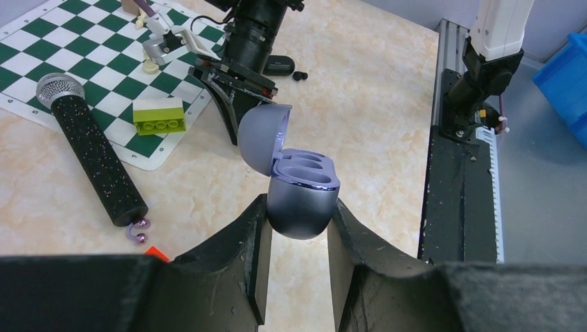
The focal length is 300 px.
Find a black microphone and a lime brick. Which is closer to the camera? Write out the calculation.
Black microphone: pixel (97, 159), depth ≈ 35.1 cm
Lime brick: pixel (159, 115), depth ≈ 40.4 cm
Depths: 35.1 < 40.4
Answer: black microphone
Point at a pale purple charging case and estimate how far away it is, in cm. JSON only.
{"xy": [301, 202], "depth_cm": 10.7}
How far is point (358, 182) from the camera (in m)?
0.460
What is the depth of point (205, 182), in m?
0.404
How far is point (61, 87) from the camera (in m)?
0.377
